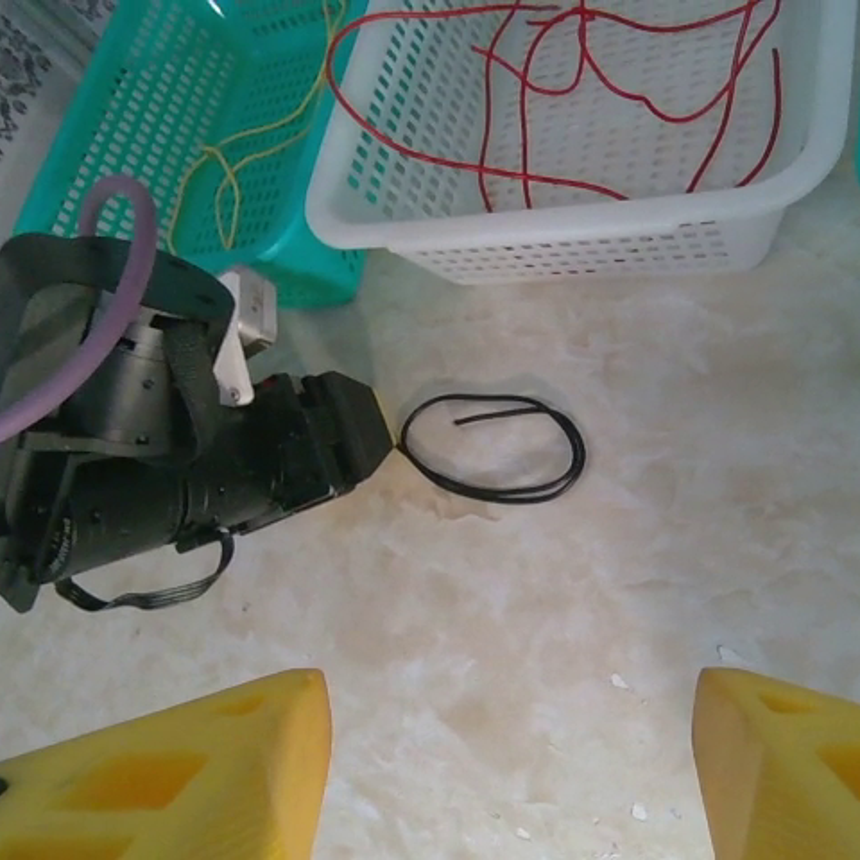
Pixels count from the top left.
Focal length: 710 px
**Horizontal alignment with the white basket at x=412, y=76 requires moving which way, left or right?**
Pretty sure it's left.

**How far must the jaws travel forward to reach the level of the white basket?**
The white basket is 42.1 cm ahead.

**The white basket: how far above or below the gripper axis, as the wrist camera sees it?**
Moving 8.5 cm up aligns it.

